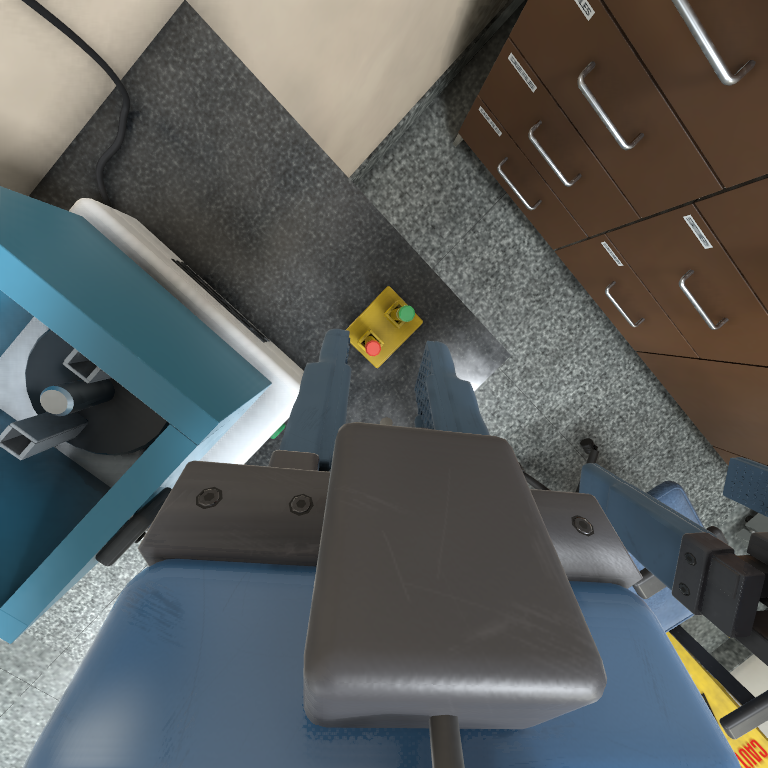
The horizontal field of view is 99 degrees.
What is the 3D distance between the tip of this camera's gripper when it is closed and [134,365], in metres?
0.146

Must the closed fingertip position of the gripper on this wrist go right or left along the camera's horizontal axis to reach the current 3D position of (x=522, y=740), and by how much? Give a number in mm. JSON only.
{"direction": "right", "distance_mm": 18}

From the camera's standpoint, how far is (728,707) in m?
1.342

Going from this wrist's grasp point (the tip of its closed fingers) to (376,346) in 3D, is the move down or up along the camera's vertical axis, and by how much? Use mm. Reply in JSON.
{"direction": "up", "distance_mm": 23}

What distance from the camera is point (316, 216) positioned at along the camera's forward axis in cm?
36.7

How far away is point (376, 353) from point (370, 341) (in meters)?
0.012

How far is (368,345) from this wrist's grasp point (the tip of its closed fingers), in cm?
14.4

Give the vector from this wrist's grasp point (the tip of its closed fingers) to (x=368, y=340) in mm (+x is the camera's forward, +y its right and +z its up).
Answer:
(174, -16, 33)

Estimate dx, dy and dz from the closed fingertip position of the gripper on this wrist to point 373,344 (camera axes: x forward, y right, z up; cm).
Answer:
(14.2, -1.0, 2.5)

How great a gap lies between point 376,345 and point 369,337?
2.65 inches

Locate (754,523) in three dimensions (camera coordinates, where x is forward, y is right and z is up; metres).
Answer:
(1.479, 1.671, -0.629)

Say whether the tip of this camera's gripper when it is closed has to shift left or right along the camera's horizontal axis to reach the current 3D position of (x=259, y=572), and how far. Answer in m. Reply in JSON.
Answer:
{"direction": "left", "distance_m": 0.021}

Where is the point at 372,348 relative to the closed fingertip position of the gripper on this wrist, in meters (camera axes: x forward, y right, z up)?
(0.142, -0.011, 0.021)

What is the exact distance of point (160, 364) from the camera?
19.8 cm

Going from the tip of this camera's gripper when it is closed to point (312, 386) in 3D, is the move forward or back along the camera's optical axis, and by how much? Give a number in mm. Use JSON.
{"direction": "back", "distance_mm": 47}

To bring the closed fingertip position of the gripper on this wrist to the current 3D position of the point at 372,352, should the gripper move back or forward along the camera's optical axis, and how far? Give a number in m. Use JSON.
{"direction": "forward", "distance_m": 0.143}

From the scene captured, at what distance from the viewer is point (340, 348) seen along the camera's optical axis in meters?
0.134

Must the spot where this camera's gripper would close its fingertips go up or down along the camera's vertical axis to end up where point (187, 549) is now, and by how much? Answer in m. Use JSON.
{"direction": "down", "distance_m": 0.040}

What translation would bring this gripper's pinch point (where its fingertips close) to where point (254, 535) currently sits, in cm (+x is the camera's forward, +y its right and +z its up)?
(-9.8, -2.4, -3.9)
